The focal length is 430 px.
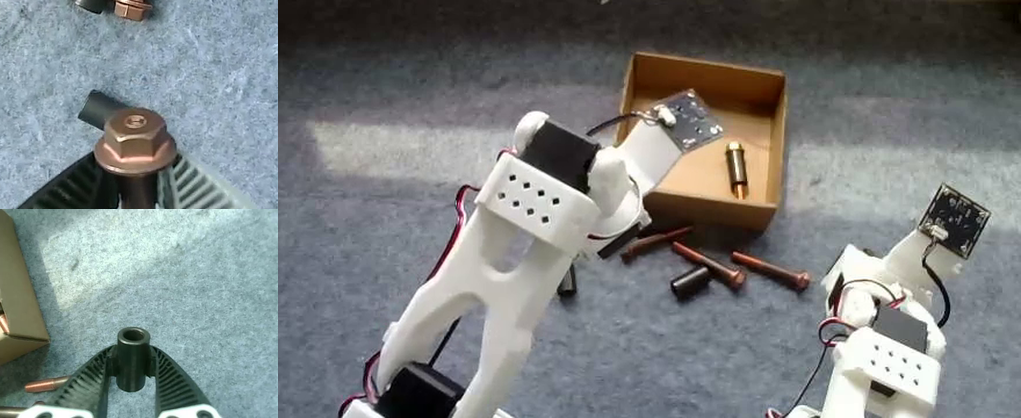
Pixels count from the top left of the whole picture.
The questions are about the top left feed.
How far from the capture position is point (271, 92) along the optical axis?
22.8 cm

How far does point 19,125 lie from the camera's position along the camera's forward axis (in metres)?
0.25

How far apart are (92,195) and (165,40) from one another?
133 mm

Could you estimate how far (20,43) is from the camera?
0.23 meters

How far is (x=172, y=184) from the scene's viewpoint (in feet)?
0.36

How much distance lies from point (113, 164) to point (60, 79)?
13.0cm

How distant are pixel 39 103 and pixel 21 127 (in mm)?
19

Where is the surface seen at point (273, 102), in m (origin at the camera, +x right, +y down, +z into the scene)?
(0.072, -0.001, 0.229)

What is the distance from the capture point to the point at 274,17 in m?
0.21

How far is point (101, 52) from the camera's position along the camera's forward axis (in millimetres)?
231

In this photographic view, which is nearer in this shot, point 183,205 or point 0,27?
point 183,205

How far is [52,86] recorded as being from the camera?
24.0 cm

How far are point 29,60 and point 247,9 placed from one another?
0.394ft

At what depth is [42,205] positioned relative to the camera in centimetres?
10.2

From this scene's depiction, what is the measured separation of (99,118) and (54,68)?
0.125 feet

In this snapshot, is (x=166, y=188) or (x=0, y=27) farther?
(x=0, y=27)

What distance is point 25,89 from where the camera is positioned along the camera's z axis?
24.3cm

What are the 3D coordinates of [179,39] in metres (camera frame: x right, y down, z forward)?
(0.022, -0.034, 0.224)

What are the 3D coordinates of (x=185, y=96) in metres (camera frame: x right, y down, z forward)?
(0.026, -0.004, 0.234)

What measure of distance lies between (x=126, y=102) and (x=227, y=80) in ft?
0.19
